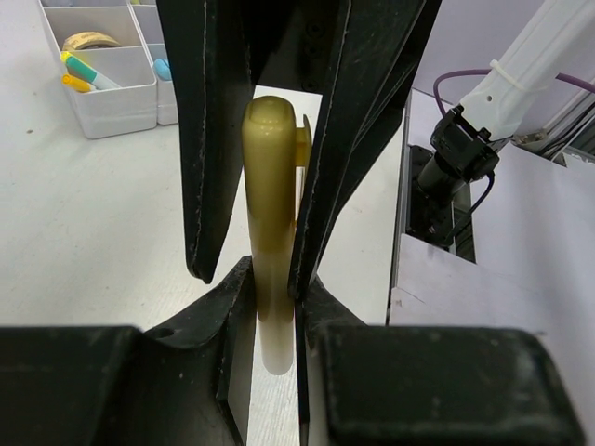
(1) pixel (460, 236) vs pixel (19, 207), which is further away
Solution: Pixel (460, 236) sits farther back.
(2) pixel (63, 241) vs pixel (283, 314), which is further away
Solution: Pixel (63, 241) sits farther back.
(3) pixel (223, 177) vs pixel (178, 332), which is further away
Solution: Pixel (223, 177) sits farther back.
(4) What's the depth to pixel (208, 109)?
Solution: Roughly 0.084 meters.
(5) What is the distance between pixel (208, 109) and pixel (178, 332), measured point to point?
Solution: Roughly 0.050 meters.
(6) Can you measure pixel (63, 241) to pixel (19, 207)?
Solution: I get 0.063 meters.
